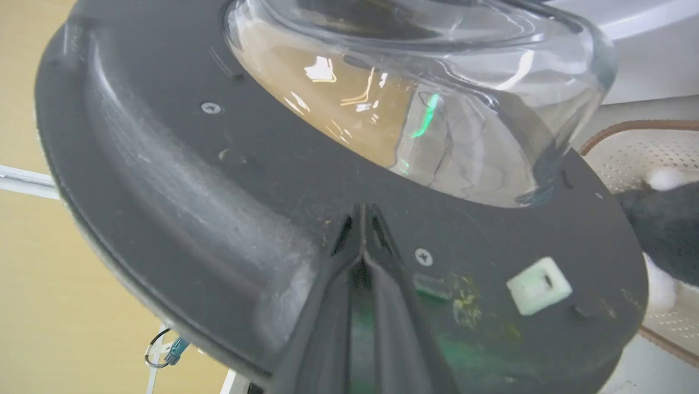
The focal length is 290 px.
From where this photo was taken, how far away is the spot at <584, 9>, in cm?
29.0 cm from the camera.
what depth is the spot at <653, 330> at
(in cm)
The camera is 29.5 cm from the spot at <653, 330>.
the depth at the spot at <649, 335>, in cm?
29.2 cm.
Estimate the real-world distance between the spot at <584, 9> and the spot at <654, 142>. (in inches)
About 7.9 in apart.
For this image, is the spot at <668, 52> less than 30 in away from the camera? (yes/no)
yes
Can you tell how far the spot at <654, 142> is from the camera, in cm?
I'd estimate 34.4 cm.
